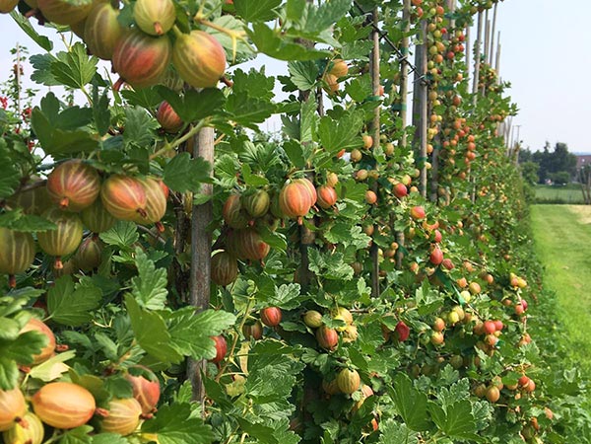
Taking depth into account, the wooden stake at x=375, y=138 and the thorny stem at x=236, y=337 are 83 cm apart.
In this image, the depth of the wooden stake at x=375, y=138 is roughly 192 cm.
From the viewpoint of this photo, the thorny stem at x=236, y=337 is 123 cm away.
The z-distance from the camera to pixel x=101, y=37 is 101 cm.
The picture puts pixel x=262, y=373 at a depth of 119 cm.
